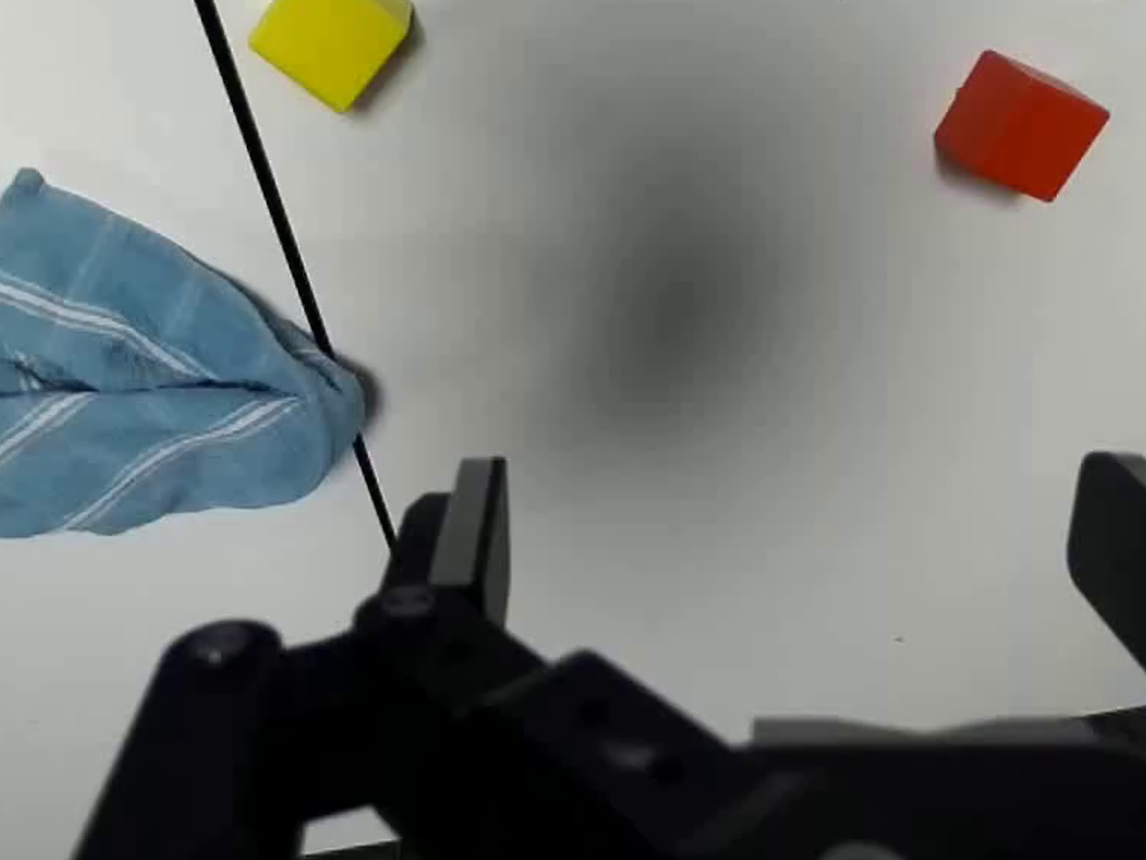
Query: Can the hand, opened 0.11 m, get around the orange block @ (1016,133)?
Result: yep
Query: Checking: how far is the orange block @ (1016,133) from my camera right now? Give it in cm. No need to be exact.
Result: That's 49 cm.
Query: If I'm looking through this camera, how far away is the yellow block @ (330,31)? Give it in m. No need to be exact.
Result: 0.44 m, roughly.
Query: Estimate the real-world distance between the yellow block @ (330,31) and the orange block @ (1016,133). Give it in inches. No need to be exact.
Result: Estimated: 12 in.
